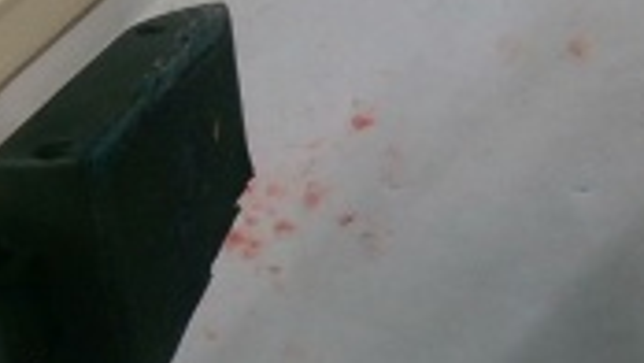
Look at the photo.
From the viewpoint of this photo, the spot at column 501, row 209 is 147 millimetres away.
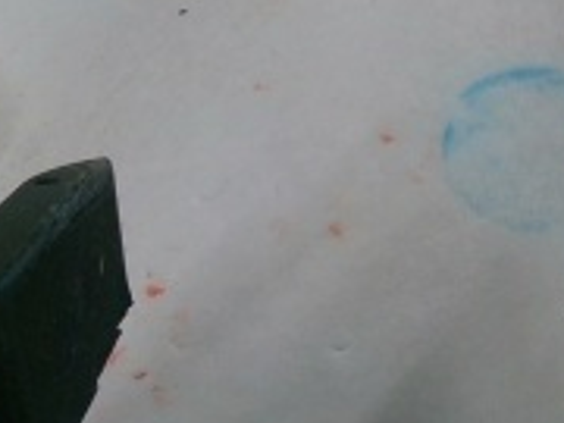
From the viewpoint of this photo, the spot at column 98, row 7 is 229 millimetres away.
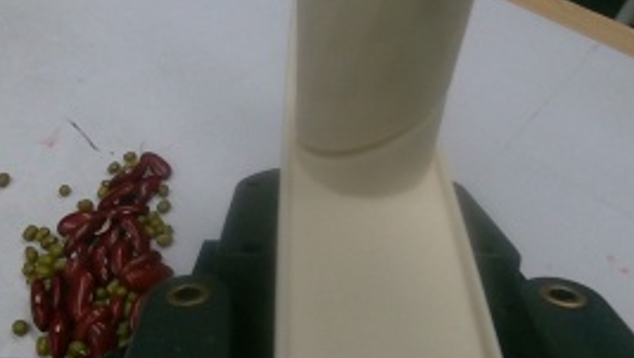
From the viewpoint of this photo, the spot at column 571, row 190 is 234 millimetres away.
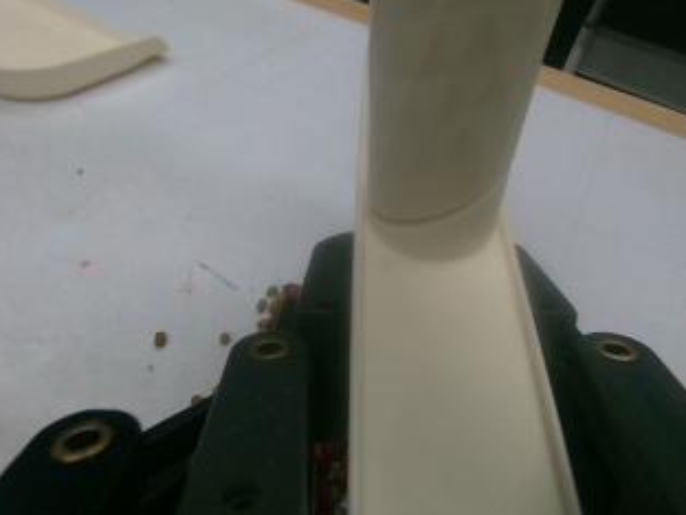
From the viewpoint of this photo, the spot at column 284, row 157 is 266 millimetres away.
